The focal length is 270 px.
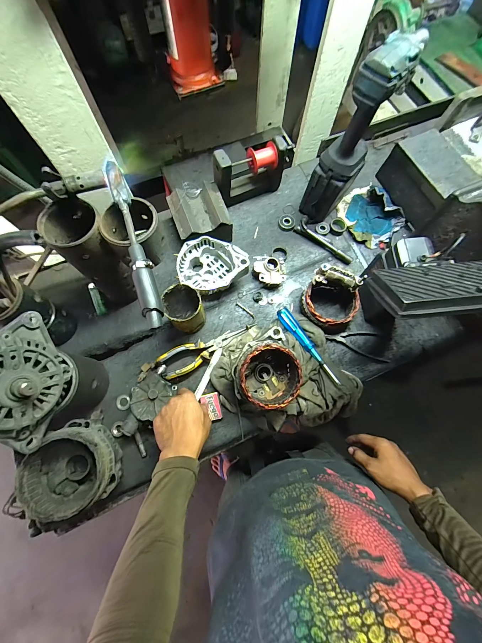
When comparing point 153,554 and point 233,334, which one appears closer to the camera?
point 153,554

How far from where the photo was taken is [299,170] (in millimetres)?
743

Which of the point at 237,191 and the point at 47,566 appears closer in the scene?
the point at 237,191

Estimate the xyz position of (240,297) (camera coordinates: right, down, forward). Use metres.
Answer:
(0.000, -0.056, 0.629)

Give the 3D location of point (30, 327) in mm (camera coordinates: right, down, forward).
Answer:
(-315, 9, 397)

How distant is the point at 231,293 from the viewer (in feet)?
2.070

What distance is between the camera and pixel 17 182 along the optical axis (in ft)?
1.498

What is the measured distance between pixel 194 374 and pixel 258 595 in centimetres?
37.9

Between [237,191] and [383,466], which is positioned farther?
[237,191]

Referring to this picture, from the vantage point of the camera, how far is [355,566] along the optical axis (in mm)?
240

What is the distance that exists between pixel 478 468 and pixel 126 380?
67.61 inches

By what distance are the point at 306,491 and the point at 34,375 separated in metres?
0.423

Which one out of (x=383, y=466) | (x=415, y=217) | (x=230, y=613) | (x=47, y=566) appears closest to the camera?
(x=230, y=613)

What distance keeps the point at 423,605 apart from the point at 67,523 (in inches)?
23.18

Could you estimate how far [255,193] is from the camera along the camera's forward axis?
0.697 meters

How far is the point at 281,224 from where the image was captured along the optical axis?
681mm

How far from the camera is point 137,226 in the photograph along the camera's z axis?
460 mm

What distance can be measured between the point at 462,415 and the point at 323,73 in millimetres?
1516

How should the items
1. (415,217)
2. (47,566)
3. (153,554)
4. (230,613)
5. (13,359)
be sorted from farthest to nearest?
1. (47,566)
2. (415,217)
3. (13,359)
4. (153,554)
5. (230,613)

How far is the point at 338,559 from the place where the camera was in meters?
0.256

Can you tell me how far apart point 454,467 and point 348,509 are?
4.733ft

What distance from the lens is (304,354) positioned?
55.7 centimetres

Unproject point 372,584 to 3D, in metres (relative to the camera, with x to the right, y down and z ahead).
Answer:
(0.107, 0.215, 0.217)
